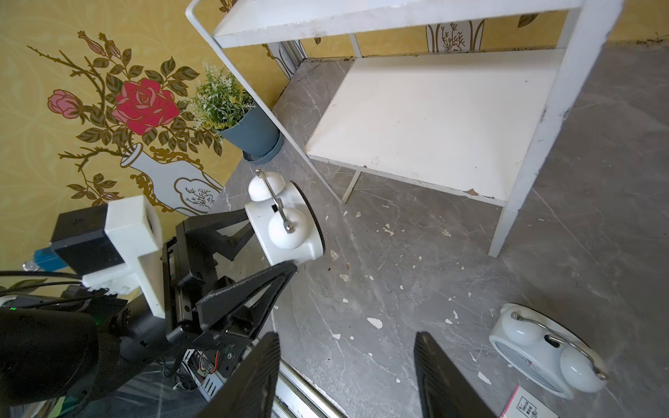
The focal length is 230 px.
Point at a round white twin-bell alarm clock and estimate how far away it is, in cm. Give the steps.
Position in the image: (279, 212)
Edges: (259, 168), (302, 262)
Span in the image = sqrt((302 - 259)**2 + (262 - 168)**2) = 103 px
True span ~ 9.2 cm
Depth = focal length * true span / span in the image = 230 * 9.2 / 103 = 20.5 cm
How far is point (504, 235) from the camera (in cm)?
27.8
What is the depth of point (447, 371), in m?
0.070
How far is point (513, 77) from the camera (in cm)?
28.6
